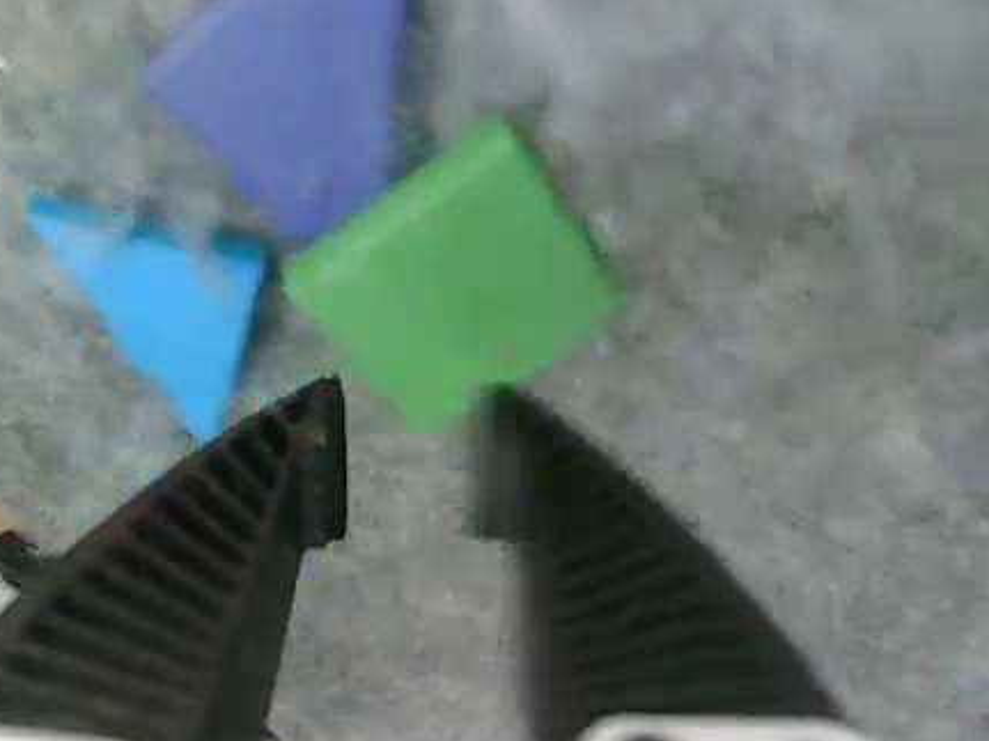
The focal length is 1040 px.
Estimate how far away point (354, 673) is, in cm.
18.9
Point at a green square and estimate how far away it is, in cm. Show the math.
Pixel: (453, 276)
Edge pixels: (345, 362), (566, 209)
Apparent span = √((566 − 345)² + (362 − 209)²) = 269 px
Actual span ≈ 3.7 cm
Depth = focal length × actual span / apparent span = 1040 × 3.7 / 269 = 14.3 cm
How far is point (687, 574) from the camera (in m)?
0.094
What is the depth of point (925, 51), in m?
0.133
